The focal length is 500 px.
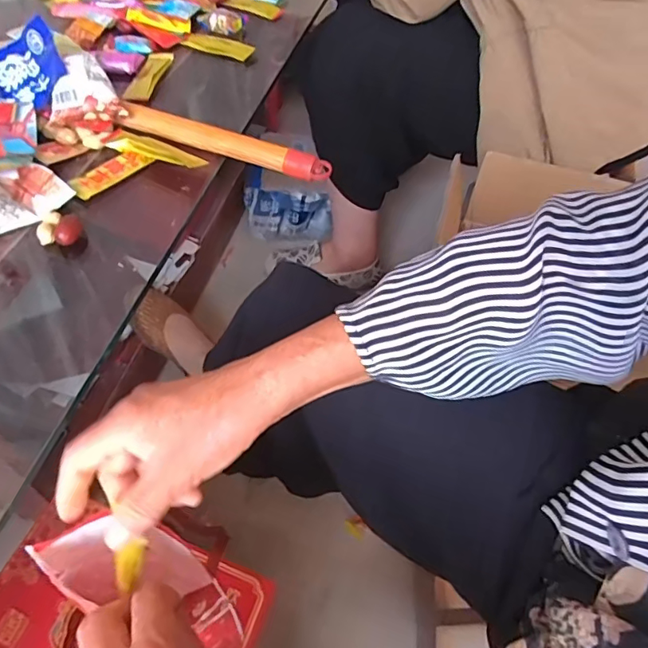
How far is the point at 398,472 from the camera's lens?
18.50 inches

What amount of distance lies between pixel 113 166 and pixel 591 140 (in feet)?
2.128

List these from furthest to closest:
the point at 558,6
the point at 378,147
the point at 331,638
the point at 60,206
the point at 378,147
the point at 331,638
the point at 558,6
the point at 60,206

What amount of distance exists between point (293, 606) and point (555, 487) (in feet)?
1.535

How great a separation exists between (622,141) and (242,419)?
718 mm

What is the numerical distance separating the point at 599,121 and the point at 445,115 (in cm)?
23.2

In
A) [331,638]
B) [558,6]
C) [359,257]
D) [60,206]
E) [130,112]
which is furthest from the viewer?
[359,257]

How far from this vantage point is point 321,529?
2.483 feet

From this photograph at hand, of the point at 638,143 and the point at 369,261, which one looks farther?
the point at 369,261

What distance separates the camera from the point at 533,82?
2.232 ft

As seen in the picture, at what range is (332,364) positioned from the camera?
0.292 m

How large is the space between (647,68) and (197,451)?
758mm

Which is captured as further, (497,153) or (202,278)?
(202,278)

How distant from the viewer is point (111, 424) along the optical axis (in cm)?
28.7

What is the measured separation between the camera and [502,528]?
419 mm

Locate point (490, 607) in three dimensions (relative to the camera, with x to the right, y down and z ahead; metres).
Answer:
(0.137, 0.233, 0.430)

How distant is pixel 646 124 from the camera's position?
0.706 meters

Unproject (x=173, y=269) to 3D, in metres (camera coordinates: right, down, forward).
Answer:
(-0.266, -0.097, 0.882)

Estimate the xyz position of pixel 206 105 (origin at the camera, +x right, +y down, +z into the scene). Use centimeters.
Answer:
(-24.6, -45.6, 102.7)

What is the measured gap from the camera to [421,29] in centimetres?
71.9

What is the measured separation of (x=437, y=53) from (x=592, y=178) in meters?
0.297

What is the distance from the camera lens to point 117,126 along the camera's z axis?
1.749ft

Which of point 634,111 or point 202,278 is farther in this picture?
point 202,278
